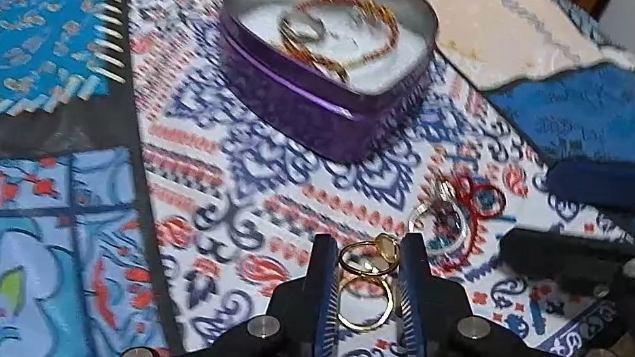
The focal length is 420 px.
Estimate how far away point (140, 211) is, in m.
0.140
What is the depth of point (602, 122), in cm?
20.5
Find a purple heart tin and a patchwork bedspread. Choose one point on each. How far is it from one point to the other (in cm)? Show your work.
Purple heart tin: pixel (337, 120), depth ≈ 14.5 cm
Patchwork bedspread: pixel (96, 202), depth ≈ 13.3 cm
Difference across the image ≈ 9.8 cm
Depth difference = 14.5 - 13.3 = 1.2 cm
Straight-line distance = √(difference across the image² + depth difference²) = √(9.8² + 1.2²) = 9.9 cm
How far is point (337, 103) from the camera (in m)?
0.142
